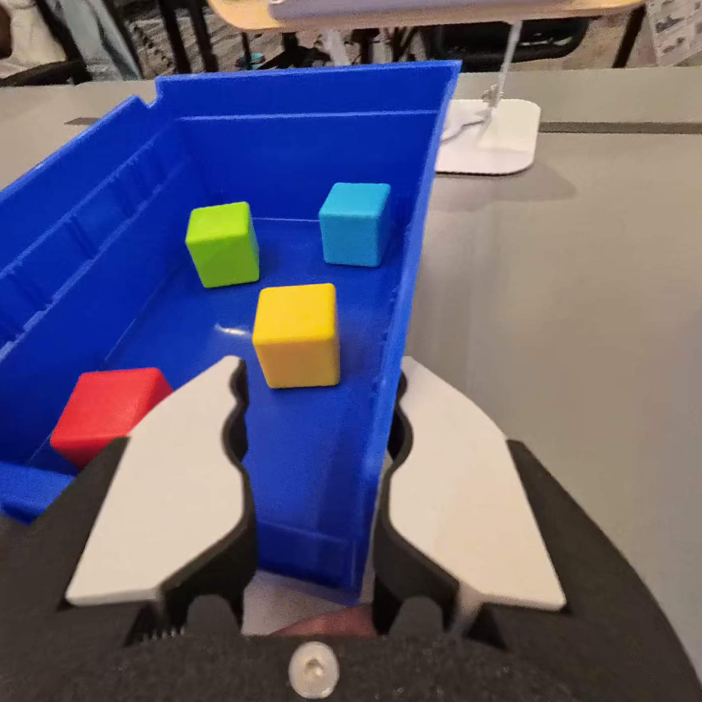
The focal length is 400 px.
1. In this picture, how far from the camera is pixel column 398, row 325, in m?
I'd say 0.12 meters.
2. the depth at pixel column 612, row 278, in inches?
Roughly 11 inches.
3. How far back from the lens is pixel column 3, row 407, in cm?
About 19 centimeters.
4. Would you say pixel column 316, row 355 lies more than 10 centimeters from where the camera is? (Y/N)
Y
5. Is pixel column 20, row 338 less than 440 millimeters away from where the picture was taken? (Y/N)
Y
